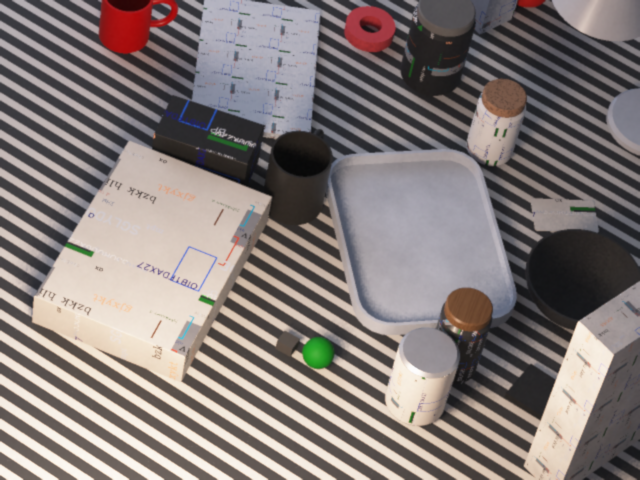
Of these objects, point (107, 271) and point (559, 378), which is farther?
point (107, 271)

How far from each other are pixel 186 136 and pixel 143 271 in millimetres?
212

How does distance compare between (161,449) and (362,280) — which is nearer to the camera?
(161,449)

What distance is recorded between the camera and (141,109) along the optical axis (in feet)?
10.37

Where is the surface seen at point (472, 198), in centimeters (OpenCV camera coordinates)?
(20.1, -5.5, 314.0)

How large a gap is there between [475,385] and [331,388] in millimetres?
182

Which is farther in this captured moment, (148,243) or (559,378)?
(148,243)

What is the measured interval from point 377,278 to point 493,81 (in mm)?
312

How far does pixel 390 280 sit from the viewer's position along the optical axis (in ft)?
9.96

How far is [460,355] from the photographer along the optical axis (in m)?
2.90

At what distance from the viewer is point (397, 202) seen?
311.8 cm

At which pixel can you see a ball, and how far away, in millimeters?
[318, 353], 2910 millimeters

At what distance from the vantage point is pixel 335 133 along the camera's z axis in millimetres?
3182

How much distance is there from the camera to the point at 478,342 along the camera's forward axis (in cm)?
288.5

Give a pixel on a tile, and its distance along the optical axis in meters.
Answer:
(532, 391), 2.951 meters

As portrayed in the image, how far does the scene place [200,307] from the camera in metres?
2.90

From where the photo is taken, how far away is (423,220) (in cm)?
310.6

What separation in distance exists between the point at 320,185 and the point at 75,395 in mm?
423

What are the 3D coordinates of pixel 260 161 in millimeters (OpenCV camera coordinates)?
(-78, -103, 3133)
